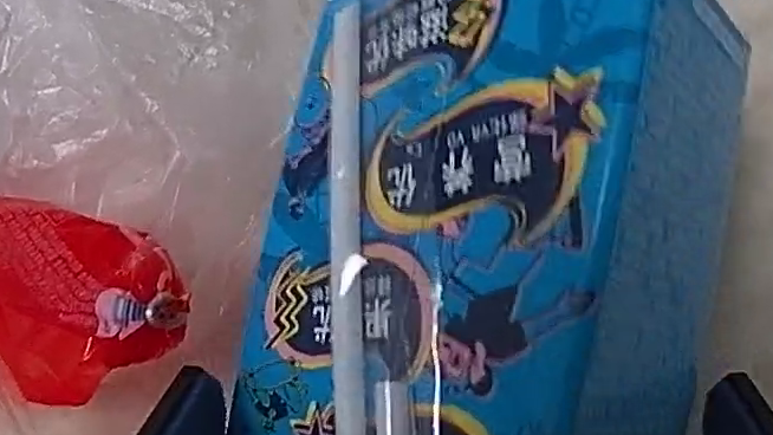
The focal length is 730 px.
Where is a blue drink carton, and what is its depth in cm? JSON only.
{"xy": [468, 285], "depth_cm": 10.4}
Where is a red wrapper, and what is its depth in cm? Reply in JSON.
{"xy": [31, 285], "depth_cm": 14.0}
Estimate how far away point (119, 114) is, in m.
0.166
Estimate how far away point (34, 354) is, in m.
0.140
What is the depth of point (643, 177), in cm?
10.0
